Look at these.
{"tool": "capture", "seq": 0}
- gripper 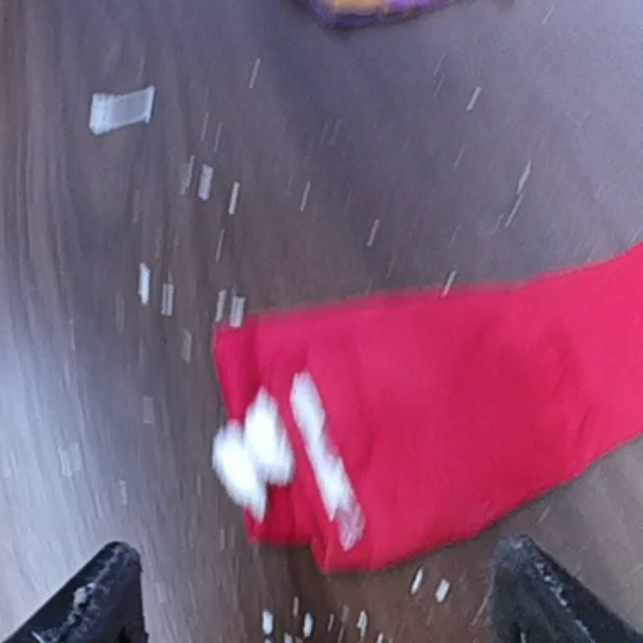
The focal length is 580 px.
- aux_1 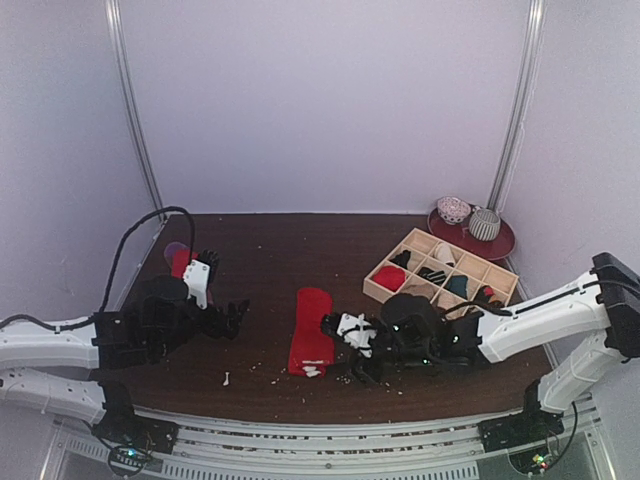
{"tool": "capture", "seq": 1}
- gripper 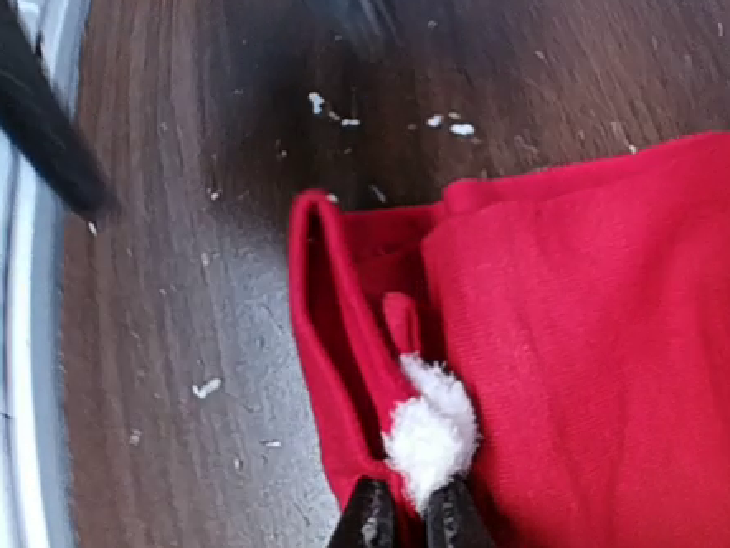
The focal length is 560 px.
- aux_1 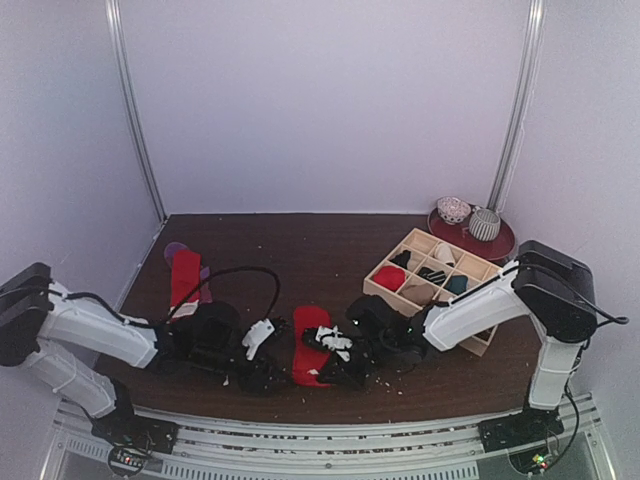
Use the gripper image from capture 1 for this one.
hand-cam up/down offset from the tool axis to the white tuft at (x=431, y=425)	2.3 centimeters up
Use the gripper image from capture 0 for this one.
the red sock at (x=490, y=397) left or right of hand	Right
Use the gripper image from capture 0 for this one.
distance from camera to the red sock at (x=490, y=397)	20.7 centimeters
